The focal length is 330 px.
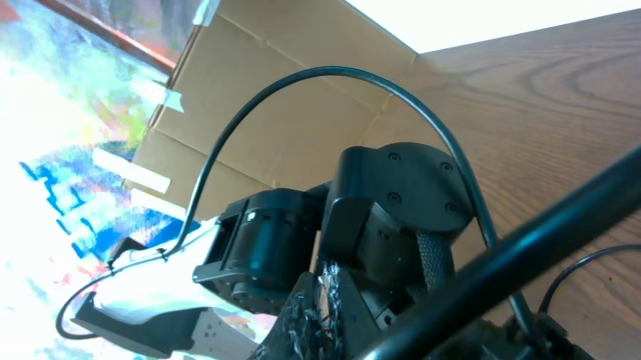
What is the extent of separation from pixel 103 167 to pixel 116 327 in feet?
2.726

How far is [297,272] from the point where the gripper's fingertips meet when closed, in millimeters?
117

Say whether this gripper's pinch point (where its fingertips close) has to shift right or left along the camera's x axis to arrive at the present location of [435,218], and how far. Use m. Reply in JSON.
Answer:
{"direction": "right", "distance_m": 0.057}

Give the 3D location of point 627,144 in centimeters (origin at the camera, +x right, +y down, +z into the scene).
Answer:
(34.4, -3.8, 35.7)

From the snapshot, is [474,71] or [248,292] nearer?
[248,292]

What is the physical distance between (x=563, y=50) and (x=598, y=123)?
0.576 ft

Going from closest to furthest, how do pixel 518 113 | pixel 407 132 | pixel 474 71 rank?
pixel 518 113, pixel 474 71, pixel 407 132

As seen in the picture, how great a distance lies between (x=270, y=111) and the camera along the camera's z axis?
3.345 ft

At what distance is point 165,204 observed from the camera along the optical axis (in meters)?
1.042

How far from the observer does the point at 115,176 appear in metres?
1.000

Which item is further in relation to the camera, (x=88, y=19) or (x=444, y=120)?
(x=88, y=19)

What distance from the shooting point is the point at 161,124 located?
97.6 cm

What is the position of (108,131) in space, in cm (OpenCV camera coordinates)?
(-62.6, -14.1, 96.6)

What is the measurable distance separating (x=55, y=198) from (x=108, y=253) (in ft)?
0.753

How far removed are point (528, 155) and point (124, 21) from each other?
103.8cm

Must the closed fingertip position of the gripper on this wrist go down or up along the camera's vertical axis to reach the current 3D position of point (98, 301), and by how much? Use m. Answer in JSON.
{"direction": "down", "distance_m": 0.084}

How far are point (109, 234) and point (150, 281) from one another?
0.933m

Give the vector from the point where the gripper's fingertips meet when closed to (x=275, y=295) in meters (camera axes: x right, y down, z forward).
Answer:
(-0.026, 0.038, 0.108)

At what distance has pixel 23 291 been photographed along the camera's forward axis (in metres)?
1.039

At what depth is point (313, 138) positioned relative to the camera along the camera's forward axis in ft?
3.489

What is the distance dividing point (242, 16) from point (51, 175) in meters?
0.741

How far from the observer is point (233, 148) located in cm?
103.3

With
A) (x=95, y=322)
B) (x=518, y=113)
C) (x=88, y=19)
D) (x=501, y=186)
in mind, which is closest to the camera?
(x=95, y=322)

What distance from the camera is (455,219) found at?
0.158 m

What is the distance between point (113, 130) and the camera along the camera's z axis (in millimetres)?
968

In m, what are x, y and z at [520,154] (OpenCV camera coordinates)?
(0.303, -0.036, 0.482)
